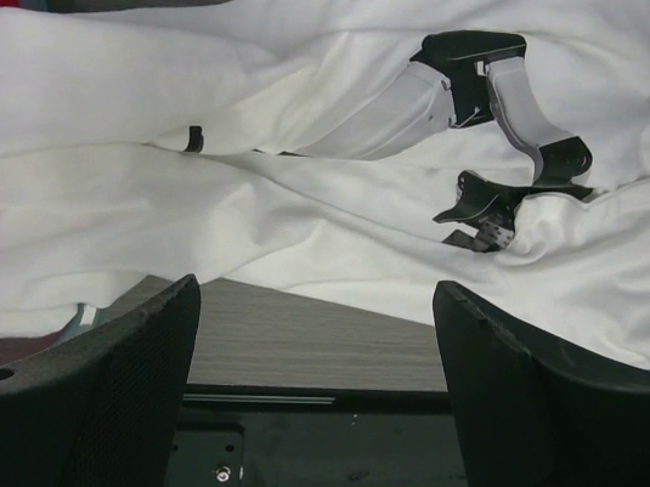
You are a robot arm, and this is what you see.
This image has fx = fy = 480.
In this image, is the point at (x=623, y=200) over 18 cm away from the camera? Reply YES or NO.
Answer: YES
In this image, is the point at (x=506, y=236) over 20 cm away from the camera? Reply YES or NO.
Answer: YES
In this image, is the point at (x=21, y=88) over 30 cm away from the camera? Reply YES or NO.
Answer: NO
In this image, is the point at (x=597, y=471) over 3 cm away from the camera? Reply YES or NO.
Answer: YES
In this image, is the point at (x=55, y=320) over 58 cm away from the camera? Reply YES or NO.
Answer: NO
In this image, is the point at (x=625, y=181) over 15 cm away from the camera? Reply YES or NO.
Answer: YES
